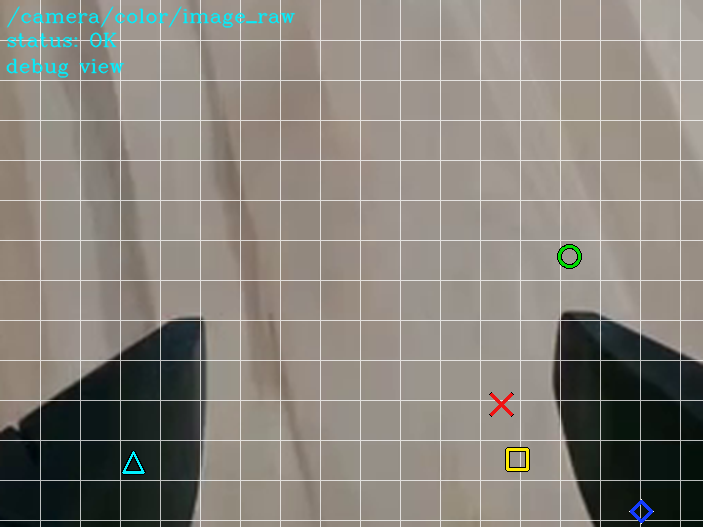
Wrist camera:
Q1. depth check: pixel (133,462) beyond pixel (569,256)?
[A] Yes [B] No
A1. [B] No

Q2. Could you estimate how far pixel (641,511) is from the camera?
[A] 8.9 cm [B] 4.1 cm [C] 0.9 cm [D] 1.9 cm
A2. [A] 8.9 cm

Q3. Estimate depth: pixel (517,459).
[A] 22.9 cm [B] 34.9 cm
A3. [B] 34.9 cm

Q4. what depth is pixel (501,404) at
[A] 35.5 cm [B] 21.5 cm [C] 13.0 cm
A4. [A] 35.5 cm

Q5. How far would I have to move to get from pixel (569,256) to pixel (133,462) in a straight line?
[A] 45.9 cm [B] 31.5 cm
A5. [B] 31.5 cm

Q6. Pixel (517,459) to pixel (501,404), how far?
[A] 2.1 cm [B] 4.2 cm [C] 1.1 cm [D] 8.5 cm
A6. [A] 2.1 cm

